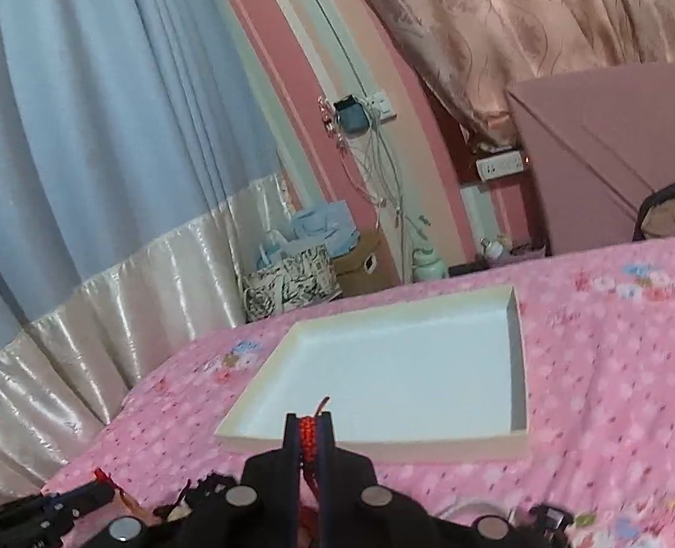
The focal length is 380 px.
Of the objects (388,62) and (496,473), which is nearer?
(496,473)

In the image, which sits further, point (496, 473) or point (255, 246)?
point (255, 246)

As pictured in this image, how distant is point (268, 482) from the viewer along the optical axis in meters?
0.079

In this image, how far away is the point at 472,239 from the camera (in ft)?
3.864

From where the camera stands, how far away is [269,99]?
1178 millimetres

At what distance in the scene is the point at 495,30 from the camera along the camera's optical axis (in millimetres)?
845

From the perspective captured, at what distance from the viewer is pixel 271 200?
1303mm

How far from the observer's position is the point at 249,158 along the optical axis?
1196mm

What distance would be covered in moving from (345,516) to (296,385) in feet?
1.379

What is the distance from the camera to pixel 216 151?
0.922m

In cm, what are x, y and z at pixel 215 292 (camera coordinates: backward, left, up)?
(-82.9, 27.7, -4.0)

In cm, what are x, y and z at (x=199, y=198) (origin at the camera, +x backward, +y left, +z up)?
(-79.9, 30.5, 17.6)

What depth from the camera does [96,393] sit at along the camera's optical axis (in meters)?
0.571

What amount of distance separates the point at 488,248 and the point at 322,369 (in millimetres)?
800

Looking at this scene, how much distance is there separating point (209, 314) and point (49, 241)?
1.344 feet

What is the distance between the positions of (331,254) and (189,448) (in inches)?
28.69
